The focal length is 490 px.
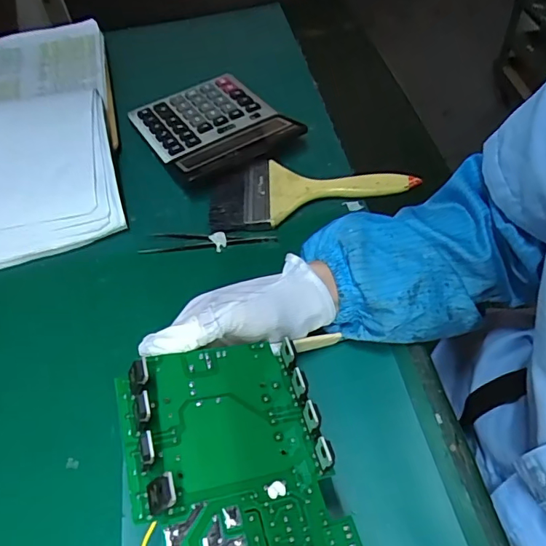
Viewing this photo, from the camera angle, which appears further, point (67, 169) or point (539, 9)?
point (539, 9)

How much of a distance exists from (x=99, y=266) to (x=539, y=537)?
1.388 ft

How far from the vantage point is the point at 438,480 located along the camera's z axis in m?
0.329

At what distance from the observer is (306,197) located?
0.493 metres

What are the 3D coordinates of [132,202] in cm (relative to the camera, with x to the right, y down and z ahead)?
(-14.8, -7.5, 51.7)

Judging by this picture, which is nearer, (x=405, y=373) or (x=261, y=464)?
(x=261, y=464)

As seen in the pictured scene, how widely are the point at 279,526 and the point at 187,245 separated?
281 millimetres

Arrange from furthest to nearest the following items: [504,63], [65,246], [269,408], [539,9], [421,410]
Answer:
[504,63] > [539,9] > [65,246] > [421,410] > [269,408]

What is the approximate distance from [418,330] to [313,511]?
166 mm

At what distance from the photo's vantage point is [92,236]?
48.1 cm

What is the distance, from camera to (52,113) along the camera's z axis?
0.516 metres

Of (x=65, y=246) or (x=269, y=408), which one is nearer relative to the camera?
(x=269, y=408)

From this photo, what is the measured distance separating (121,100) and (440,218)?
25.57 inches

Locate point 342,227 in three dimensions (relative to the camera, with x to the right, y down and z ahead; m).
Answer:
(0.055, -0.036, 0.387)

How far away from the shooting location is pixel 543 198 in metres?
0.330

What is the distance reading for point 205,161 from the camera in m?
0.498

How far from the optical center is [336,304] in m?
0.378

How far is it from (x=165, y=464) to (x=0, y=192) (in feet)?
1.122

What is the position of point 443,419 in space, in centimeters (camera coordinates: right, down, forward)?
(12.5, 10.7, 35.8)

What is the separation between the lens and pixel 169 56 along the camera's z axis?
2.519 feet

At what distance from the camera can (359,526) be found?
32.1 cm

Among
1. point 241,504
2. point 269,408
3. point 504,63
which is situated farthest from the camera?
point 504,63

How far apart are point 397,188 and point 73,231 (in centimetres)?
32.3
